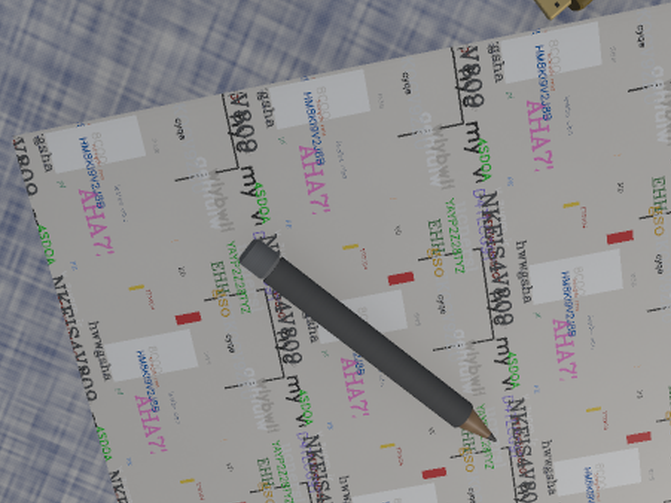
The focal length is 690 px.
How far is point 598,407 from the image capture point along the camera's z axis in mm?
196

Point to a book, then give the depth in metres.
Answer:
(473,249), 0.187 metres

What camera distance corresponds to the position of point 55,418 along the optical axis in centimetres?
21.4

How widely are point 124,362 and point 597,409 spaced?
0.439 feet

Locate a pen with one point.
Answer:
(362, 338)

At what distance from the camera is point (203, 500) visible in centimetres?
19.9

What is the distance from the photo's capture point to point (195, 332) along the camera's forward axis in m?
0.189

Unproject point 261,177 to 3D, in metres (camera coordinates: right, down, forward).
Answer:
(-0.019, -0.019, 0.182)

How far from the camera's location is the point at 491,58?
0.178 metres

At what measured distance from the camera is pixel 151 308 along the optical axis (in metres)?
0.188

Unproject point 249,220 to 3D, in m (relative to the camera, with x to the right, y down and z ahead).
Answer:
(-0.023, -0.008, 0.184)

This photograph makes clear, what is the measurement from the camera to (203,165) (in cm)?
18.1

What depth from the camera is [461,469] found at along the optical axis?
0.654 feet
